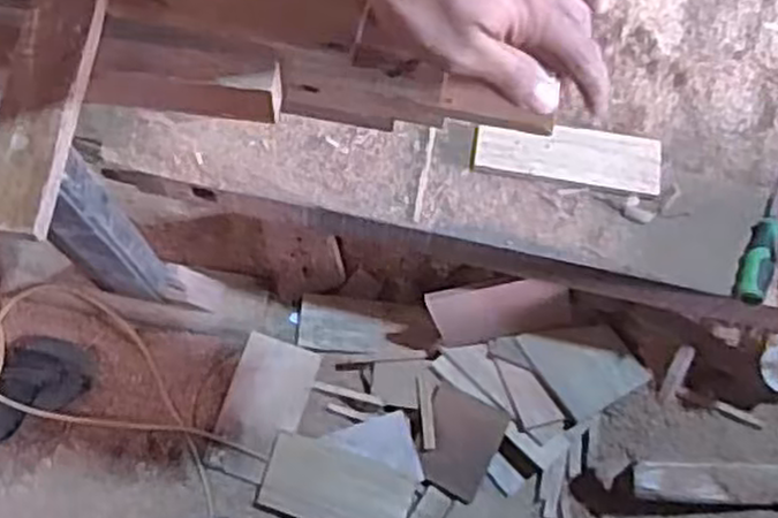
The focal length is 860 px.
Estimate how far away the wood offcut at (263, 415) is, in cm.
126.0
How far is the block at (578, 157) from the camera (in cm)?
100.3
